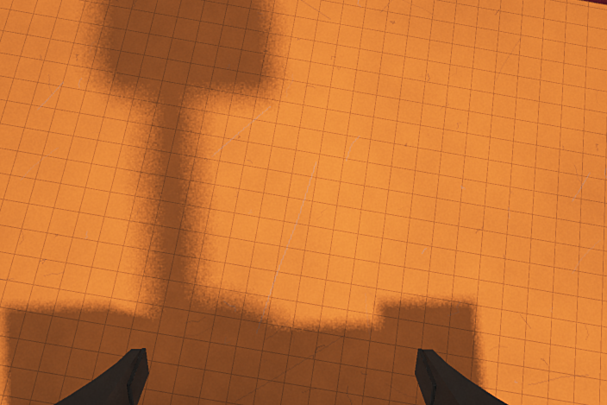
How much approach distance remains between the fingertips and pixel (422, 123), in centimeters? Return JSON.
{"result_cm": 6.1}

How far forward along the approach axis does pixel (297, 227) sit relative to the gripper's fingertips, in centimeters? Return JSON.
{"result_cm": 3.8}

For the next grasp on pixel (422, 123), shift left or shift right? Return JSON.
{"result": "right"}

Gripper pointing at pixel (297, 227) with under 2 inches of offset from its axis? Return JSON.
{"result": true}

